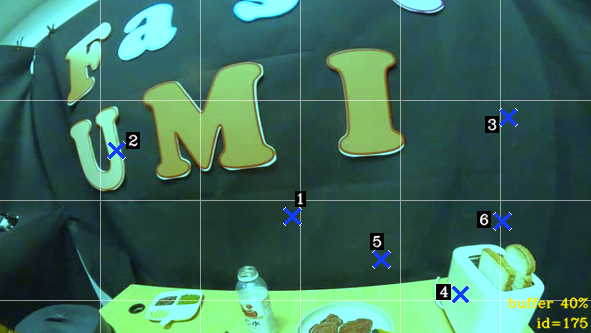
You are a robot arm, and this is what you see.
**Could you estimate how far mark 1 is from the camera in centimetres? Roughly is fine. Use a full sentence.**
The depth at mark 1 is 73 cm.

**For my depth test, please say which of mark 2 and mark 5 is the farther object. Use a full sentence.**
Comparing mark 5 and mark 2, the more distant object is mark 2.

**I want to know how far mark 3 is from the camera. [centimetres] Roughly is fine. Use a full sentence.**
The range from the camera to mark 3 is 59 cm.

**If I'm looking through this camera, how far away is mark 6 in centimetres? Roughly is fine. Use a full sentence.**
Judging by eye, mark 6 is 63 cm from the camera.

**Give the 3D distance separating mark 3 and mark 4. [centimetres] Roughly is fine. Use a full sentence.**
In the real scene, mark 3 and mark 4 are separated by 54 cm, point to point.

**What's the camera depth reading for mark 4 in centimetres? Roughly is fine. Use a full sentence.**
The distance between the camera and mark 4 comes out to 41 cm.

